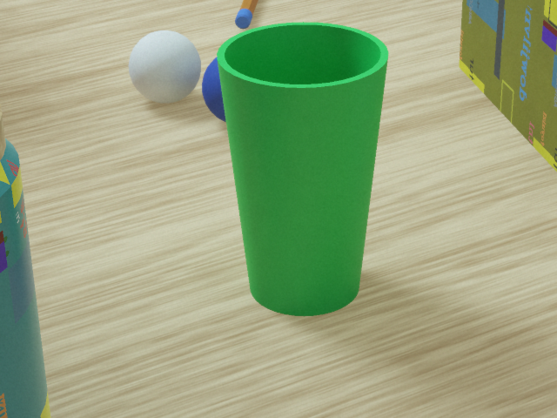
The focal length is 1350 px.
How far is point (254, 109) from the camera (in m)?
0.51
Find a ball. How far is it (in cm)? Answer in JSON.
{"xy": [164, 66], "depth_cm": 72.2}
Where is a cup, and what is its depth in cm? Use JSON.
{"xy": [303, 157], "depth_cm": 51.4}
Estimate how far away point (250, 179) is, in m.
0.53
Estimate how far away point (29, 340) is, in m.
0.44
